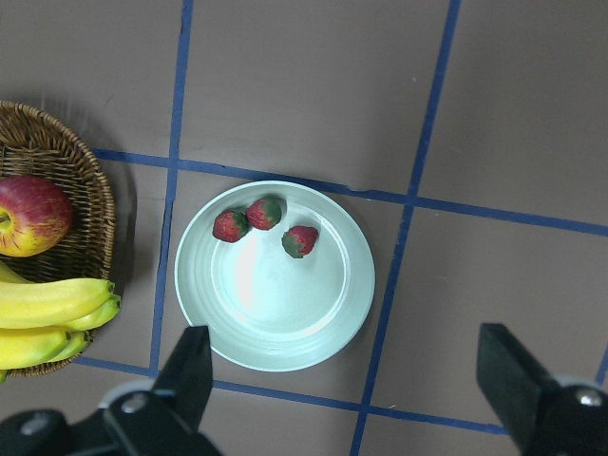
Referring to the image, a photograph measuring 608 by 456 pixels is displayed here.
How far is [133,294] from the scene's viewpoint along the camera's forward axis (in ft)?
1.557

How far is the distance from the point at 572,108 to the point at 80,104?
46.8 centimetres

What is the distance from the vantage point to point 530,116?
41.4 centimetres

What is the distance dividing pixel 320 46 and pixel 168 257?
26.0cm

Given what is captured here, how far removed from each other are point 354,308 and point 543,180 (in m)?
0.221

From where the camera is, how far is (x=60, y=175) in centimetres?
44.0

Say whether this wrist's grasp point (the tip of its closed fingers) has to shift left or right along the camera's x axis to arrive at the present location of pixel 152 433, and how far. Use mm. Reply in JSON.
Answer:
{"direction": "left", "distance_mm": 43}

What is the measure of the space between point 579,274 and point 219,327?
0.369m

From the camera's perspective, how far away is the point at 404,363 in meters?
0.476

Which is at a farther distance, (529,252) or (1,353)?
(529,252)

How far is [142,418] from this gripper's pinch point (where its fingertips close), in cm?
8.0

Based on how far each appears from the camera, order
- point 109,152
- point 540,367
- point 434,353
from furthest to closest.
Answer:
1. point 434,353
2. point 109,152
3. point 540,367

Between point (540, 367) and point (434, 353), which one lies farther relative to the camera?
point (434, 353)

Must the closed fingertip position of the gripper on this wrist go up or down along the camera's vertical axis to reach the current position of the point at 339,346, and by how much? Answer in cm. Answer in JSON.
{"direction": "down", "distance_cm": 8.3}

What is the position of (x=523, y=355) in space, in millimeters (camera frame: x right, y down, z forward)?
(57, 35, 120)

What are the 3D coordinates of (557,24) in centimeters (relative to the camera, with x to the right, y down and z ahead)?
(21.9, -18.0, 39.4)

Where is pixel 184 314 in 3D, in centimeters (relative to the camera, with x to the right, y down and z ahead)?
(-12.7, 8.9, 44.5)

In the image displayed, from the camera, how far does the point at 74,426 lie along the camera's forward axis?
10.1cm

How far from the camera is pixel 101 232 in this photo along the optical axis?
0.434 metres

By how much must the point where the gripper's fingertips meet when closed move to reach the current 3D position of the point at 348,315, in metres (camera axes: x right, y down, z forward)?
(0.026, 0.052, 0.292)

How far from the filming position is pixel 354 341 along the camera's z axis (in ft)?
1.555

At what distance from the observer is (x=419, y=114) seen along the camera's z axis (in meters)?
0.418

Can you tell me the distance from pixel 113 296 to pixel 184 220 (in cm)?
9.9

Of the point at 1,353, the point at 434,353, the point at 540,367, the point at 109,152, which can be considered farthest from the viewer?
the point at 434,353

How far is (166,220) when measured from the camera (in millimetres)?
455

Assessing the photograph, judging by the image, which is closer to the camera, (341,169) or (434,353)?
(341,169)

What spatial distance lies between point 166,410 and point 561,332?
0.468 meters
